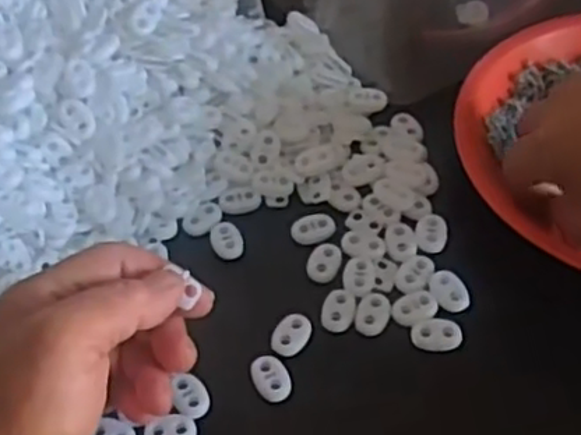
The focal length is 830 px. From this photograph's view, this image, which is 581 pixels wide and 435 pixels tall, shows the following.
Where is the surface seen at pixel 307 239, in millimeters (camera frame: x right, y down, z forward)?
(9, 11, 424)

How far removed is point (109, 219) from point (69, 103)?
64 mm

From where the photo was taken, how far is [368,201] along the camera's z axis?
1.435ft

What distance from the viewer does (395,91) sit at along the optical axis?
0.483m

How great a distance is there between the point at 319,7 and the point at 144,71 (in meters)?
0.129

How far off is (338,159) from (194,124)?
7.9 centimetres

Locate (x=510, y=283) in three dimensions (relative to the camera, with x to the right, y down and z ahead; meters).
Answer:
(0.126, 0.038, 0.484)

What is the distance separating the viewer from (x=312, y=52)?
493mm

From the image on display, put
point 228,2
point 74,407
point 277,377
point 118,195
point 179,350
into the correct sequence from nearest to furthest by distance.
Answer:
point 74,407 < point 179,350 < point 277,377 < point 118,195 < point 228,2

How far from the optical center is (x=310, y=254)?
0.416m

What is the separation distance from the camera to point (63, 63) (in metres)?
0.421

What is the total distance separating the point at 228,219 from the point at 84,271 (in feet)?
0.446

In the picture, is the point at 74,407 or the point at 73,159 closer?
the point at 74,407

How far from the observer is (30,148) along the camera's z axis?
16.13 inches

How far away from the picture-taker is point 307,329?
39.0 centimetres

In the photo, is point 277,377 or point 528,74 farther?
point 528,74

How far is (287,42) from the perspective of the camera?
48.5 cm

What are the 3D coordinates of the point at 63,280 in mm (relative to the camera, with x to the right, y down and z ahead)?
(-85, 24, 304)

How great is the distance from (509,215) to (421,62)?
0.121 meters

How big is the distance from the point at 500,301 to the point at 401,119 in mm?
119

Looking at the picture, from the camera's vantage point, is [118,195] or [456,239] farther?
[456,239]

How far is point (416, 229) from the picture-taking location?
1.397 ft

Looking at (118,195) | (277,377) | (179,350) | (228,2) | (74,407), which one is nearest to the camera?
(74,407)
